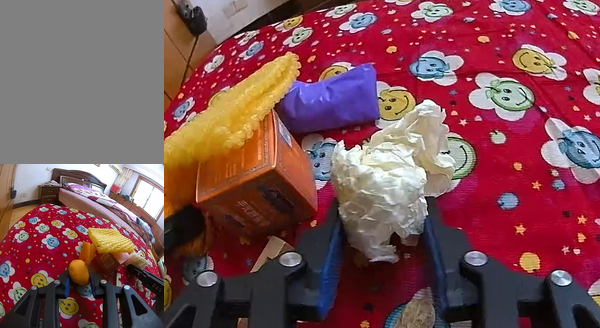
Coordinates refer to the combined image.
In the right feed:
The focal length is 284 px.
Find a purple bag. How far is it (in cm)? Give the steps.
Location: (332, 98)
Edges: (323, 79), (332, 129)
Size in the image = √((332 - 323)² + (129 - 79)²) = 51 px
Actual size ≈ 3.2 cm
Depth = focal length × actual size / size in the image = 284 × 3.2 / 51 = 17.8 cm
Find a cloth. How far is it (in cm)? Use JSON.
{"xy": [576, 103], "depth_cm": 13.7}
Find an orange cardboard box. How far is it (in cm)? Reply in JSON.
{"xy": [259, 180], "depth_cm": 11.3}
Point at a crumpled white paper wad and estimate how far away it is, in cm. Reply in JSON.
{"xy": [387, 180], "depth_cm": 9.9}
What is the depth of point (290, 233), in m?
0.137
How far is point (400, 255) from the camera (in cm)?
11.5
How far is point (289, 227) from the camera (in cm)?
13.9
